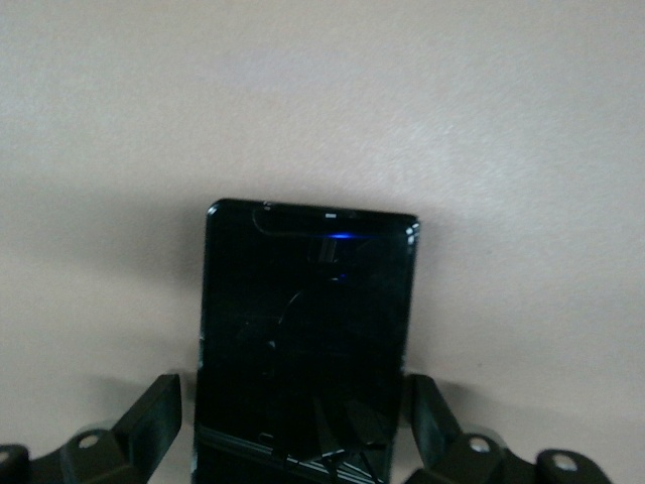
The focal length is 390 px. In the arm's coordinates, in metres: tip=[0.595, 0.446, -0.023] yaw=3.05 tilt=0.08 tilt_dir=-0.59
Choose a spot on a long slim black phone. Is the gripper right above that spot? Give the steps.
Long slim black phone: at (307, 333)
Where the gripper would land: (299, 385)
Error right in the picture ≈ 0.007 m
Error up in the picture ≈ 0.033 m
Picture right, in the arm's axes = (cos(yaw), sin(yaw)) = (cos(3.05), sin(3.05)) = (-0.996, 0.091)
Picture up, in the arm's axes = (-sin(yaw), cos(yaw)) = (-0.091, -0.996)
Move = error right * picture right + error up * picture up = 0.007 * (-0.996, 0.091) + 0.033 * (-0.091, -0.996) = (-0.010, -0.032) m
New position = tip + move = (0.595, 0.446) + (-0.010, -0.032) = (0.585, 0.414) m
Distance to move = sqrt((-0.010)^2 + (-0.032)^2) = 0.034 m
Lined up (within 0.02 m)? 0.034 >= 0.02, so no
